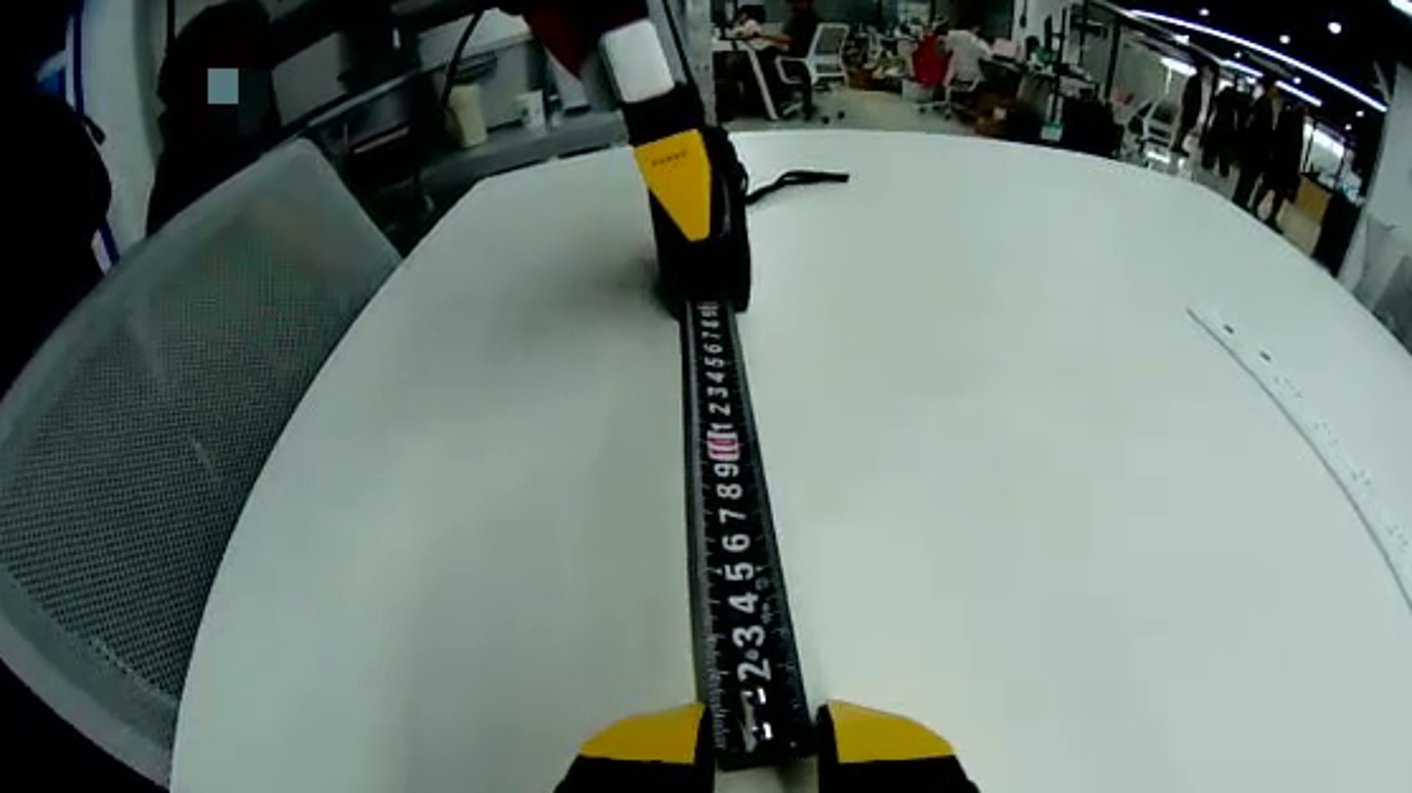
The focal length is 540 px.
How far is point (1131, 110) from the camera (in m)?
3.489
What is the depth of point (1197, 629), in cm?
13.4
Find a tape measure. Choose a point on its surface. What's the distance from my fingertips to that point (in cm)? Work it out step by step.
Where the fingertips would meet: at (786, 696), depth: about 12.5 cm
Tape measure: at (749, 665), depth: about 11.9 cm
Ahead = object depth - fingertip depth = 11.9 - 12.5 = -0.6 cm
Right of the fingertips: about -0.9 cm
Down from the fingertips: about -1.2 cm
Distance = sqrt(ahead^2 + right^2 + down^2) = sqrt((-0.6)^2 + (-0.9)^2 + (-1.2)^2) = 1.6 cm
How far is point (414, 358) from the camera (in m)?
0.251
